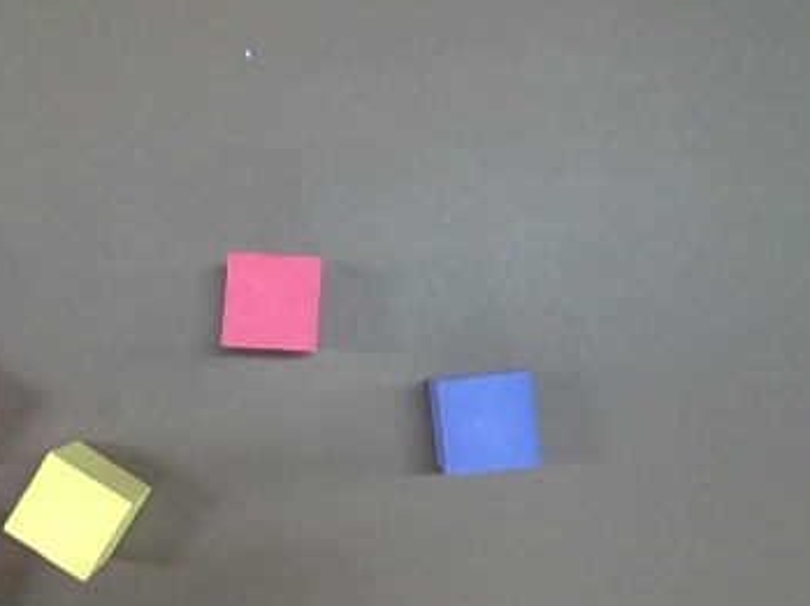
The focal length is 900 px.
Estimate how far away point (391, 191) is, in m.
0.61
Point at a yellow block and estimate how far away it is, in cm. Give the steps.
Position in the image: (80, 505)
Opposite edges: (46, 555), (107, 459)
Size in pixels = √((107 - 46)² + (555 - 459)²) = 114 px
True size ≈ 7.2 cm
Depth = focal length × true size / size in pixels = 900 × 7.2 / 114 = 56.8 cm
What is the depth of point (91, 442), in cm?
62.5
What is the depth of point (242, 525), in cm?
62.5
